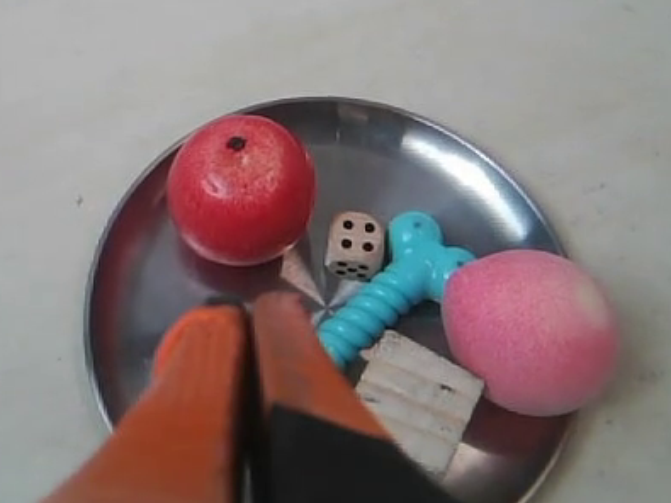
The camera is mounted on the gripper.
**Question:** Is a right pan the correct fix for the plate at <452, 143> being off-centre? Return JSON.
**Answer:** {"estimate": "yes"}

**Question:** Looking at a transparency of this image from the side where it reads correctly, is the plate at <452, 143> to the left or right? Return JSON.
**Answer:** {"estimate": "right"}

